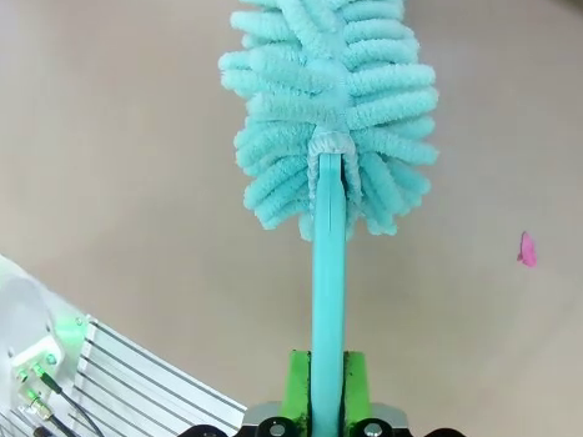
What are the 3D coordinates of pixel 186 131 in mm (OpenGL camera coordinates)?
(-83, 69, -347)

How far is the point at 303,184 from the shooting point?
0.138 m

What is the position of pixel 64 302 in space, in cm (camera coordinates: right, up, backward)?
(-30.8, -11.0, -54.9)

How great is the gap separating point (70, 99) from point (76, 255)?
0.144m

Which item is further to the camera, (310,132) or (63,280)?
(63,280)

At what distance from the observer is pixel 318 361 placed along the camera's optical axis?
116 millimetres

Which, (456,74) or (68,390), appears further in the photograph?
(68,390)

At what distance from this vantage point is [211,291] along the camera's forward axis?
357 mm

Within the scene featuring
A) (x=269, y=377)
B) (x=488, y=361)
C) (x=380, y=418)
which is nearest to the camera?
(x=380, y=418)

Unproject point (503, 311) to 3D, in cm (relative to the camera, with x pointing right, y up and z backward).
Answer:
(16.0, -6.8, -30.8)

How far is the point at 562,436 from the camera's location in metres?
0.304

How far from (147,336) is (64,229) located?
128 millimetres

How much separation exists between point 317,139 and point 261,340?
260 mm

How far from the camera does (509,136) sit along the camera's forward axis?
11.62 inches

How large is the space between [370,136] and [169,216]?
0.860 ft

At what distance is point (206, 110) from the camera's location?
0.342 metres

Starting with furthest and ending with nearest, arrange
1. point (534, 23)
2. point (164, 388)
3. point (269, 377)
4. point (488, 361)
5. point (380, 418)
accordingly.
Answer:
point (164, 388)
point (269, 377)
point (488, 361)
point (534, 23)
point (380, 418)

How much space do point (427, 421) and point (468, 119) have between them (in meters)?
0.239

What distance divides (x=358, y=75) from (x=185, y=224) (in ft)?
0.843

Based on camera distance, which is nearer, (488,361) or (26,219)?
(488,361)

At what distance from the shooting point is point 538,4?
10.96 inches

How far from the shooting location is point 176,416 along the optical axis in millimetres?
541

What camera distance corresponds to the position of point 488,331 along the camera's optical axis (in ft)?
1.023
